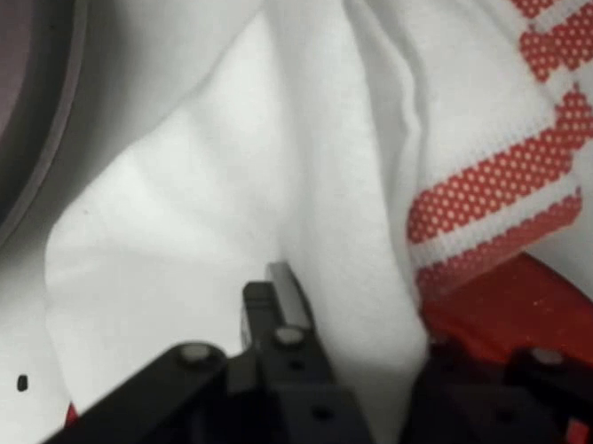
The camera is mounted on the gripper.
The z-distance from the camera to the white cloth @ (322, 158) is 14.3 cm.
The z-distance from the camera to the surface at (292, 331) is 13.1 cm.
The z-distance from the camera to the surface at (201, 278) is 17.8 cm.
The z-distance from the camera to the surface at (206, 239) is 17.6 cm.
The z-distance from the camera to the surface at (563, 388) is 12.3 cm.
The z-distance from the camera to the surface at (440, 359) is 13.0 cm.
